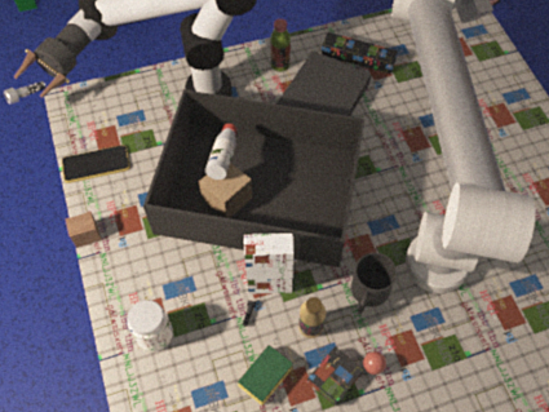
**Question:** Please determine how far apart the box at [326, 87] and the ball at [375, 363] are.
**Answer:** The straight-line distance between the box at [326, 87] and the ball at [375, 363] is 2.2 ft.

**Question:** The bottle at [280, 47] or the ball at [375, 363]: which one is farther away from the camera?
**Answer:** Between the bottle at [280, 47] and the ball at [375, 363], the more distant from the lens is the bottle.

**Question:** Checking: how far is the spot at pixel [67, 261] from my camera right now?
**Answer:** From the lens, the spot at pixel [67, 261] is about 7.2 ft away.

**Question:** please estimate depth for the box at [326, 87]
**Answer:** From the lens, the box at [326, 87] is about 5.0 ft away.

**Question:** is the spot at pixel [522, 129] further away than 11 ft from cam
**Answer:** no

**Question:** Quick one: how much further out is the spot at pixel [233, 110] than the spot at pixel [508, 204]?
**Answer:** The camera's distance to the spot at pixel [233, 110] is greater than its distance to the spot at pixel [508, 204] by 1.8 ft.

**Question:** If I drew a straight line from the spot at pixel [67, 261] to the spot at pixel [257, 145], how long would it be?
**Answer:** From the spot at pixel [67, 261] to the spot at pixel [257, 145] it is 3.4 ft.

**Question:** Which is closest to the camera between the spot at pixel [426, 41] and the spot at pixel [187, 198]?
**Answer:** Comparing the spot at pixel [426, 41] and the spot at pixel [187, 198], the smaller distance from the camera belongs to the spot at pixel [426, 41].

